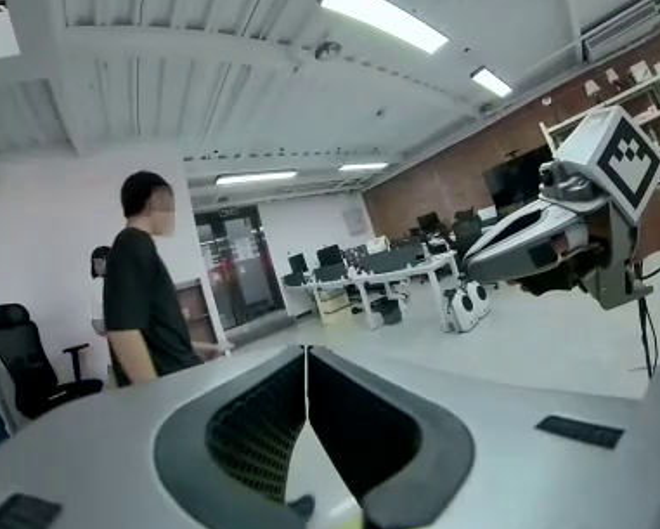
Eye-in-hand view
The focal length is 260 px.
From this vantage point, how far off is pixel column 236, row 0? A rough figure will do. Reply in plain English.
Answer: Looks like 4 feet.
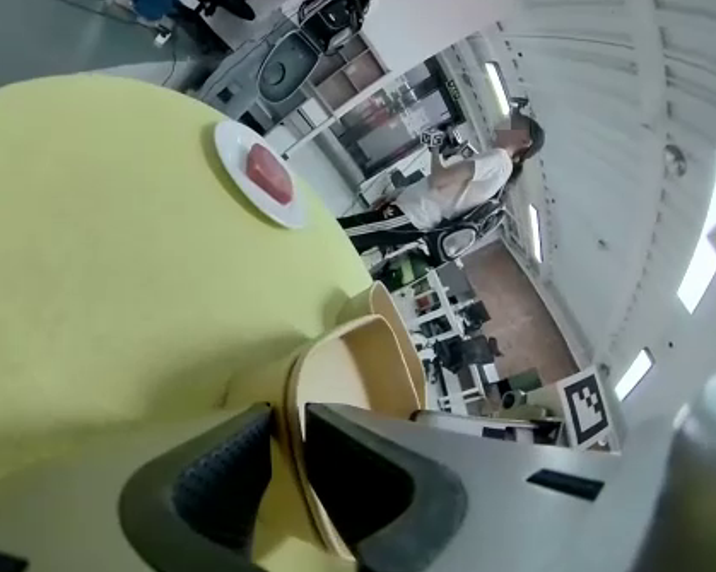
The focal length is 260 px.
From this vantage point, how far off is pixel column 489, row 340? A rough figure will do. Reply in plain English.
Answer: Looks like 13 feet.
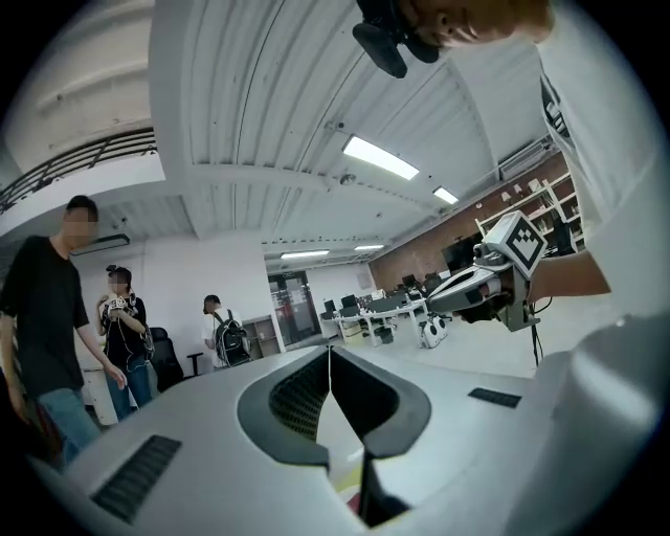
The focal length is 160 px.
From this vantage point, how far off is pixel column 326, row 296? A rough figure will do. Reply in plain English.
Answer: Looks like 16 feet.
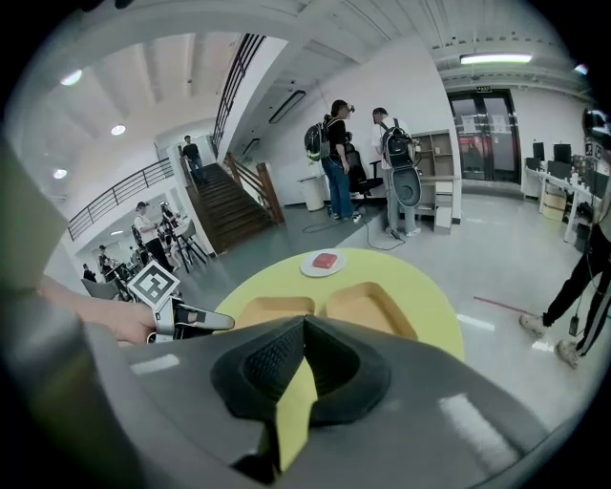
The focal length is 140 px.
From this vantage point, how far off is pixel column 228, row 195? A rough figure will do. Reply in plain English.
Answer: Looks like 11 feet.
